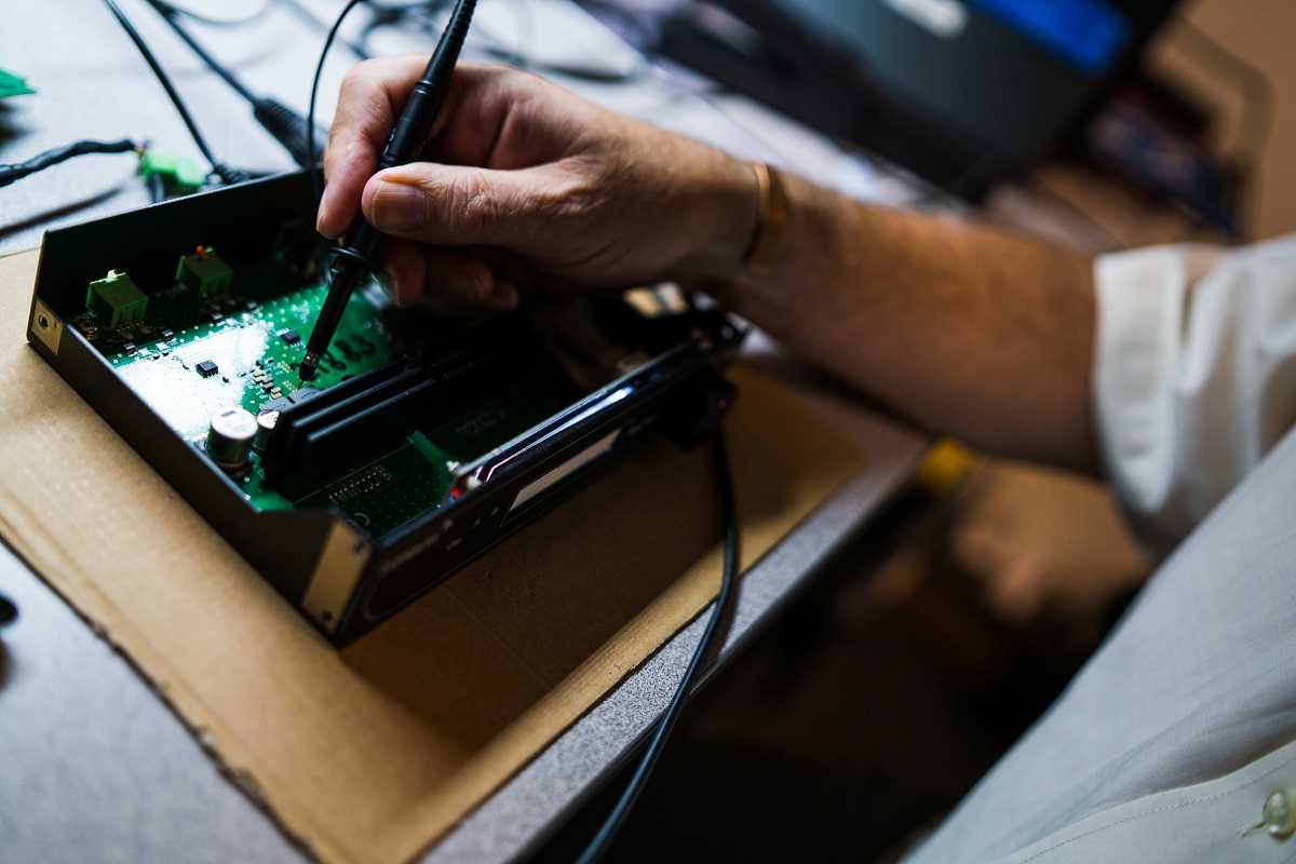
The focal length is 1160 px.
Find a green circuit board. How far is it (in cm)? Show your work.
Pixel: (261, 370)
Edge pixels: (86, 300), (484, 453)
Apparent size = √((484 - 86)² + (453 - 300)²) = 426 px
Physical size ≈ 14.3 cm
Distance from the camera = focal length · physical size / apparent size = 1160 · 14.3 / 426 = 38.9 cm
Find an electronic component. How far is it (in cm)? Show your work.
Pixel: (369, 402)
Edge pixels: (27, 335), (701, 433)
Apparent size = √((701 - 27)² + (433 - 335)²) = 681 px
Physical size ≈ 22.5 cm
Distance from the camera = focal length · physical size / apparent size = 1160 · 22.5 / 681 = 38.3 cm
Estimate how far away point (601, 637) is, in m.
0.40
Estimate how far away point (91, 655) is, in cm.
33.2
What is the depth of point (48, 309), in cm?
36.6
